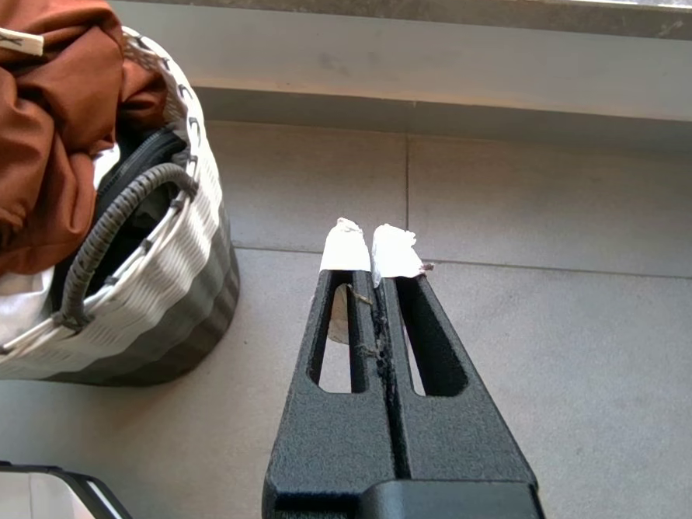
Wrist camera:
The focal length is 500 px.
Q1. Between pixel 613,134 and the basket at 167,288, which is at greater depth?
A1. Pixel 613,134

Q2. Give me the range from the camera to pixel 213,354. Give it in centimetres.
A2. 70.2 centimetres

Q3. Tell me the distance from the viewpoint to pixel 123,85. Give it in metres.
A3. 0.432 metres

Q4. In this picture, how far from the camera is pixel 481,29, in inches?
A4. 27.0 inches

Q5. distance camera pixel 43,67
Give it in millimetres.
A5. 359 millimetres

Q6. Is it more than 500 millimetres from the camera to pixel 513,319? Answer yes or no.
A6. Yes

